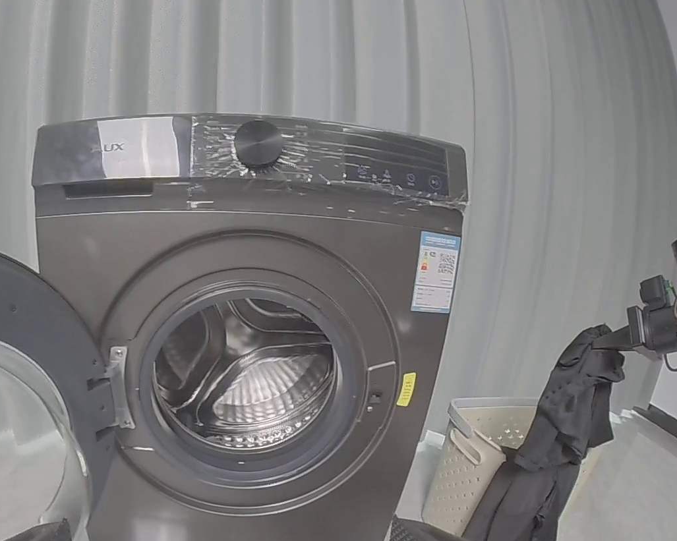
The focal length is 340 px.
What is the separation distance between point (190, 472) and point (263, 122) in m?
0.521

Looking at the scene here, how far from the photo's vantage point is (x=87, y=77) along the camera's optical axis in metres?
0.771

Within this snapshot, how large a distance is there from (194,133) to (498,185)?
1091 millimetres

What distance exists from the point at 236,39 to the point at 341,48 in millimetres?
295

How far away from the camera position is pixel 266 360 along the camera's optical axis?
76.3 centimetres

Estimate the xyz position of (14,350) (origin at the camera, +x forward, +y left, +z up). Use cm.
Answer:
(23.7, 32.2, -6.7)

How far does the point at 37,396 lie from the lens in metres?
0.251

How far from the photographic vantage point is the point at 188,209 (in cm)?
40.2

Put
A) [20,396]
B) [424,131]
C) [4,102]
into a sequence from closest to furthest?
[20,396], [4,102], [424,131]

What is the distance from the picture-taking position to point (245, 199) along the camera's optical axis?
0.422 meters

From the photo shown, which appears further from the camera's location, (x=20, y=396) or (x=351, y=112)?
(x=351, y=112)

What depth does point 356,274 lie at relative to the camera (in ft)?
1.592

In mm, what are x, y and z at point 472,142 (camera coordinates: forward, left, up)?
(1128, -442, 415)

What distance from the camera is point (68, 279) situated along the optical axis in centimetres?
36.3

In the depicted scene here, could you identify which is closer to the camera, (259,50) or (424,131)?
(259,50)

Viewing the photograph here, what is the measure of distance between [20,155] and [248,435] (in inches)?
39.79

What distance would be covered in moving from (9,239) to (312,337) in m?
0.915

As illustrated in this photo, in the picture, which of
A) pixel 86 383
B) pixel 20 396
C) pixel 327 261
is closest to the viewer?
pixel 20 396

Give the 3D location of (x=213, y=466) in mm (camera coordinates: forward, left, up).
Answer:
(458, 186, -310)

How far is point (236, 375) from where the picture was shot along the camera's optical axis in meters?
0.740

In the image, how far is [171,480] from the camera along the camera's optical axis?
0.434 m

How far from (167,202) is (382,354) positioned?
36.7 centimetres
